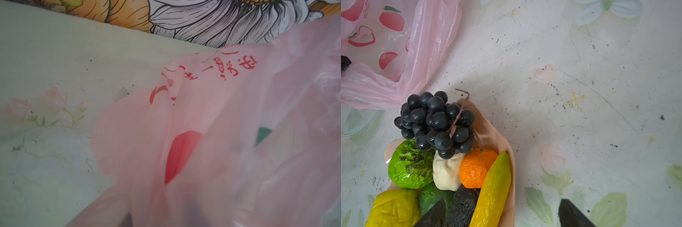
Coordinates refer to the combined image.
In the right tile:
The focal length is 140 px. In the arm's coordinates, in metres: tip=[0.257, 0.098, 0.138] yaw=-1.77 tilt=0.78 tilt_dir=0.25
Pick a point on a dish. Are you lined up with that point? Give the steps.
Dish: pixel (492, 134)
Where the gripper would land if lowered straight down: (536, 181)
Offset right in the picture ≈ -0.049 m
Offset up in the picture ≈ 0.061 m
Picture right, in the arm's axes = (cos(yaw), sin(yaw)) = (cos(-1.77), sin(-1.77)) = (-0.198, -0.980)
Picture up, in the arm's axes = (-sin(yaw), cos(yaw)) = (0.980, -0.198)
Move = offset right × picture right + offset up × picture up = -0.049 × (-0.198, -0.980) + 0.061 × (0.980, -0.198) = (0.069, 0.036) m
Target = tip + move = (0.257, 0.098) + (0.069, 0.036) = (0.326, 0.134) m
Length of the move = √(0.069² + 0.036²) = 0.078 m
Lined up (within 0.02 m)? 0.078 ≥ 0.02, so no
